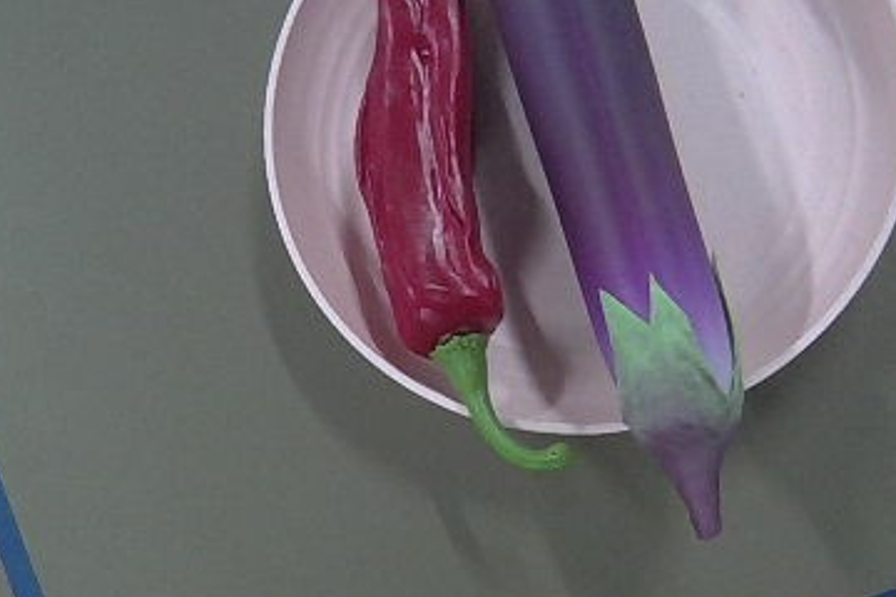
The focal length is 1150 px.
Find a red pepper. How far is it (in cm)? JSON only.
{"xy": [426, 160], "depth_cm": 35.2}
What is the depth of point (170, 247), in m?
0.407
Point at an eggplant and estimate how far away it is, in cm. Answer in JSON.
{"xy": [581, 110], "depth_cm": 33.1}
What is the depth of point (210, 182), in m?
0.407
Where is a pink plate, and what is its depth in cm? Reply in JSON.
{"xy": [805, 110], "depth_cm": 36.7}
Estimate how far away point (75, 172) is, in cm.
41.6
